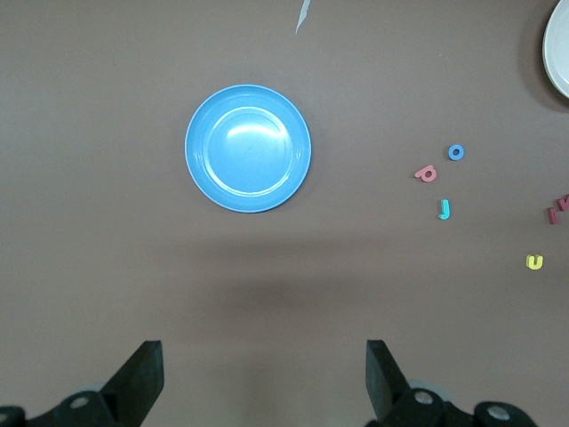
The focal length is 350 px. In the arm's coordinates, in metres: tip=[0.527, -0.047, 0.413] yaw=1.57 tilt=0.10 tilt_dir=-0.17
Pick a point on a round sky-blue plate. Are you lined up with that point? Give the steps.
Round sky-blue plate: pixel (248, 148)
Where the gripper would land: (285, 207)
Gap right in the picture ≈ -0.059 m
Gap up in the picture ≈ 0.099 m
Picture right, in the arm's axes = (cos(yaw), sin(yaw)) = (cos(1.57), sin(1.57)) = (0.001, 1.000)
Picture up, in the arm's axes = (-sin(yaw), cos(yaw)) = (-1.000, 0.001)
Move = gap right × picture right + gap up × picture up = -0.059 × (0.001, 1.000) + 0.099 × (-1.000, 0.001) = (-0.099, -0.059) m
New position = tip + move = (0.527, -0.047) + (-0.099, -0.059) = (0.428, -0.106) m
Distance to move = √((-0.099)² + (-0.059)²) = 0.115 m
Lined up (within 0.02 m)? 0.115 ≥ 0.02, so no
